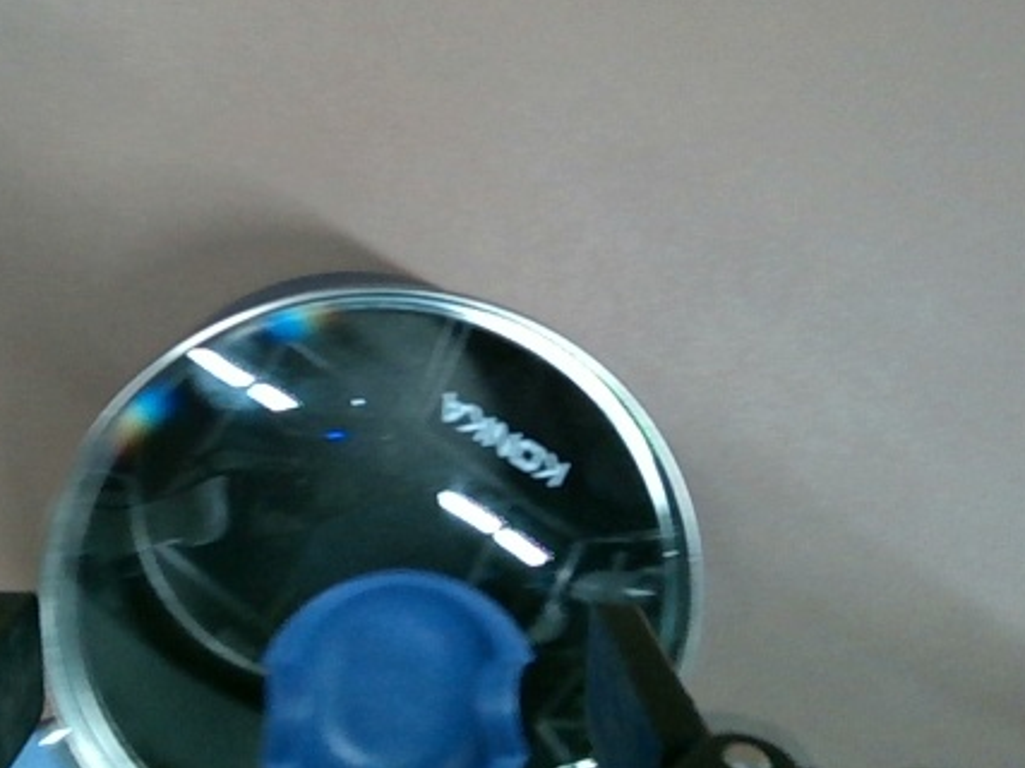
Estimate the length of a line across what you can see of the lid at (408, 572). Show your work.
True span: about 16.6 cm
Edges: (44, 572), (697, 572)
Span in the image = 697 - 44 = 653 px
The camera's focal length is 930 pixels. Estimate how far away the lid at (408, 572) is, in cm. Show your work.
Depth = focal length * true span / span in the image = 930 * 16.6 / 653 = 23.6 cm
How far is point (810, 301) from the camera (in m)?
0.33
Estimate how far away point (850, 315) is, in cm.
33.2
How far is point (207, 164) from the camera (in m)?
0.30
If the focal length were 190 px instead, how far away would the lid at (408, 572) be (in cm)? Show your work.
Depth = focal length * true span / span in the image = 190 * 16.6 / 653 = 4.8 cm
